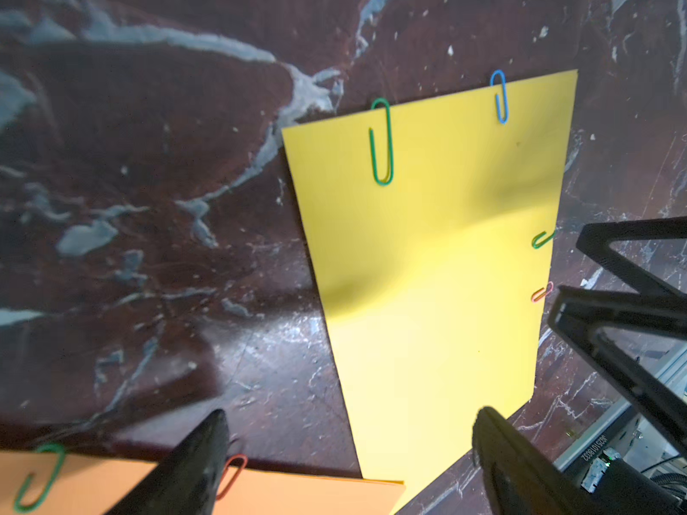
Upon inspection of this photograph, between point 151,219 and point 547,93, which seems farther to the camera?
point 547,93

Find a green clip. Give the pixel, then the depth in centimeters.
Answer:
[40, 477], 8.9 centimeters

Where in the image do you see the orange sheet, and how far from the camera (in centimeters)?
(298, 494), 13.7 centimeters

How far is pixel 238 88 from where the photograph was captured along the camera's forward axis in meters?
0.084

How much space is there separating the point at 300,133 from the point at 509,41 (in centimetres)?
10.2

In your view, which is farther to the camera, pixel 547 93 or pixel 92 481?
pixel 547 93

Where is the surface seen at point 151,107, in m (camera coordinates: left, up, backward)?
(0.050, 0.037, -0.077)

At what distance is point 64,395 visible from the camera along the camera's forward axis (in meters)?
0.087

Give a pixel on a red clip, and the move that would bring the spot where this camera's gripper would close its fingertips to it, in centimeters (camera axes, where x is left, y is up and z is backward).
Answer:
[235,477], offset (4.7, -3.3, -2.3)

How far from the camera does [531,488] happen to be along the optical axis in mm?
66

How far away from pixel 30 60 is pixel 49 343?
66mm

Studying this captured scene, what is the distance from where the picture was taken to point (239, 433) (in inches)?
4.58

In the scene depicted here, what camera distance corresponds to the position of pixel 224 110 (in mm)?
84

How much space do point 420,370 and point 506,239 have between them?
8.2 cm

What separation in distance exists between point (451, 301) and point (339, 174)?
0.290 feet

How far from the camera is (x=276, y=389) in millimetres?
118

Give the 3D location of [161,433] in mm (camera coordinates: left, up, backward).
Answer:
(63, -57, -102)

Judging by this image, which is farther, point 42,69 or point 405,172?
point 405,172

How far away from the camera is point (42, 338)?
81 millimetres

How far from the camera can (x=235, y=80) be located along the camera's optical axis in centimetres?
8.3
